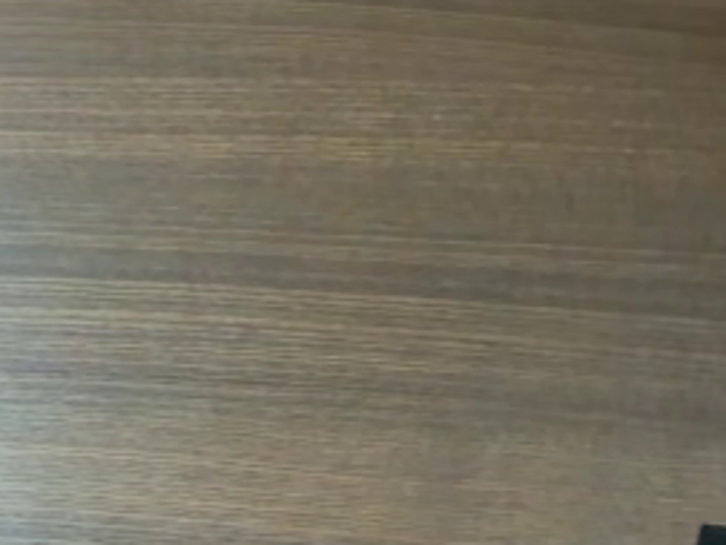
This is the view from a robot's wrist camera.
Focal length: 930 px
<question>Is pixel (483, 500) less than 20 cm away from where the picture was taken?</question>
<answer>No.</answer>
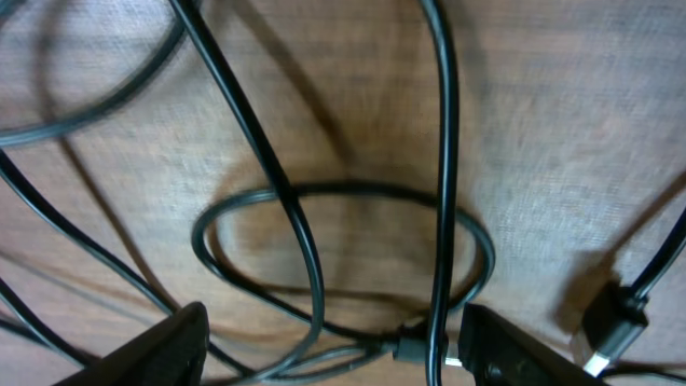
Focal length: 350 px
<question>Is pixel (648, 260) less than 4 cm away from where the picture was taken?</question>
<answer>No.</answer>
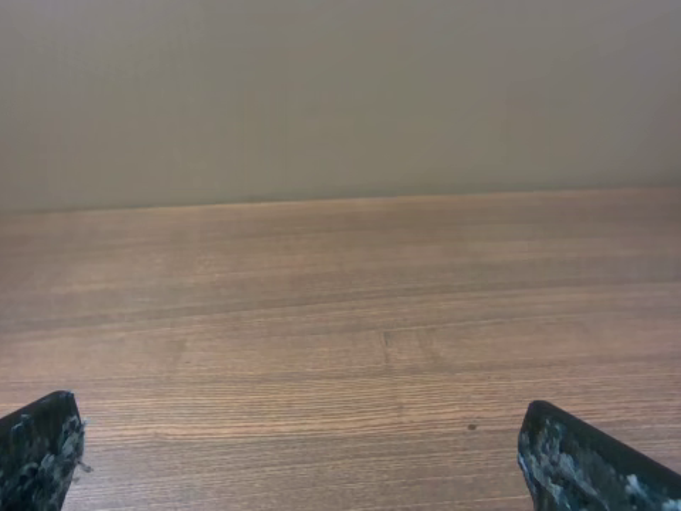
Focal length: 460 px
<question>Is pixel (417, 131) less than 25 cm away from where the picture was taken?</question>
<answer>No.</answer>
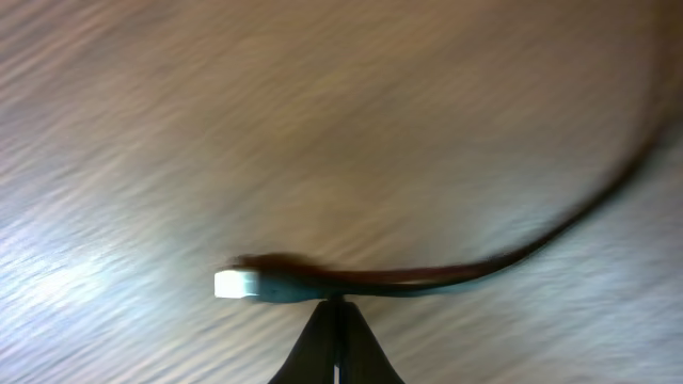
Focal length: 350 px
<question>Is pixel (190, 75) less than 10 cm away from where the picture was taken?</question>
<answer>Yes.</answer>
